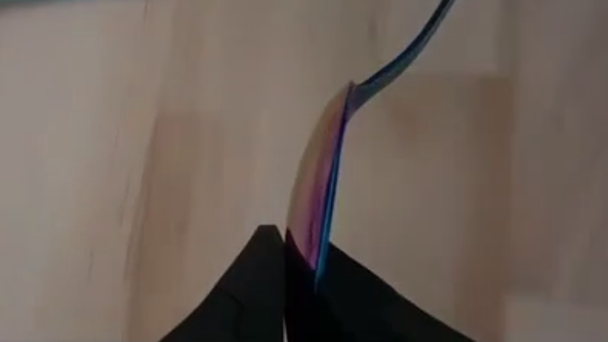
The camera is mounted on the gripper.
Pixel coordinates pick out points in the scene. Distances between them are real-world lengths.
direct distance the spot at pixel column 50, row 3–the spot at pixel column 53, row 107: 0.053 metres
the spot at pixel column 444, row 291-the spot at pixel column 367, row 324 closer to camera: the spot at pixel column 367, row 324
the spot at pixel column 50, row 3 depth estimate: 0.226 metres
